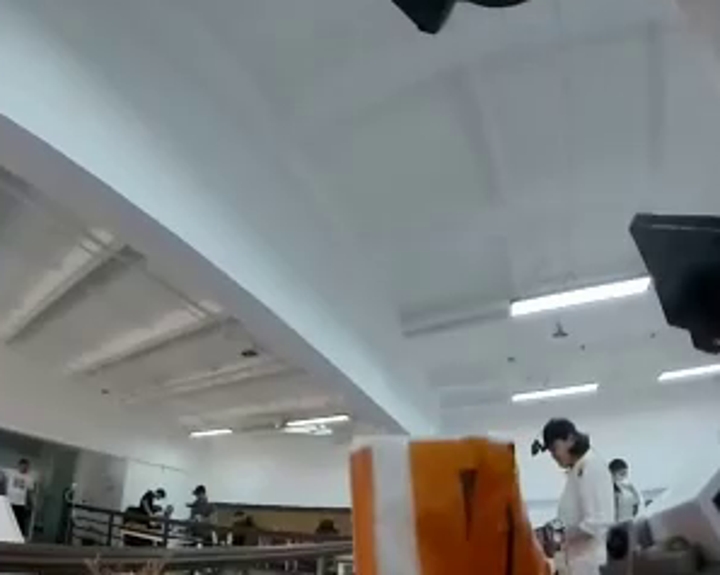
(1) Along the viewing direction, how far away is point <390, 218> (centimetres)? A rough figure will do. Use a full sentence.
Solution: In camera coordinates, point <390, 218> has a depth of 309 centimetres.
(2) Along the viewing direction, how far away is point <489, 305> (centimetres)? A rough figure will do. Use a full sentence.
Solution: In camera coordinates, point <489, 305> has a depth of 401 centimetres.
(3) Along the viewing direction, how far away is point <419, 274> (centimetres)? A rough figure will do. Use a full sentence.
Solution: In camera coordinates, point <419, 274> has a depth of 363 centimetres.
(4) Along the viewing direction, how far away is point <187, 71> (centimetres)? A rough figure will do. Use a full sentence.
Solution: In camera coordinates, point <187, 71> has a depth of 161 centimetres.
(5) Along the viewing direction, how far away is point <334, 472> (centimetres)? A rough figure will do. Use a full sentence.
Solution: In camera coordinates, point <334, 472> has a depth of 484 centimetres.
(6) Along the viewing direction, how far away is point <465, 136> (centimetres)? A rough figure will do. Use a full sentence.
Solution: In camera coordinates, point <465, 136> has a depth of 259 centimetres.
